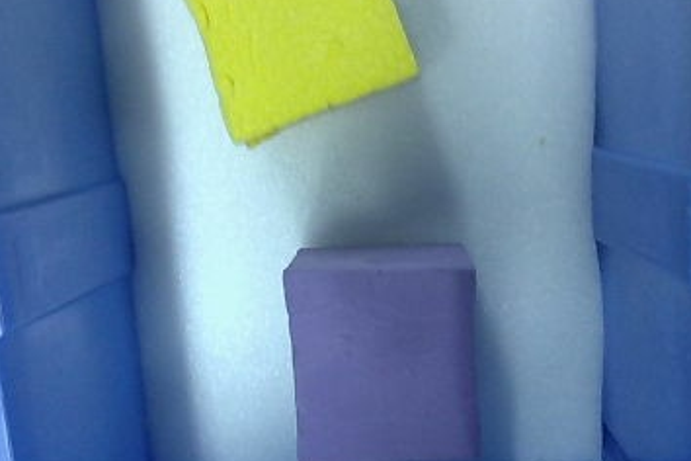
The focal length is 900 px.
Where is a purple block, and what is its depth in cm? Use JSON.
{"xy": [385, 354], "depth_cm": 28.0}
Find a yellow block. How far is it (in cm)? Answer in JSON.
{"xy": [284, 0], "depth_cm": 28.3}
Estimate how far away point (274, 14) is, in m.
0.284
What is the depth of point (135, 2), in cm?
31.3
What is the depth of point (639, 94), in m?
0.275
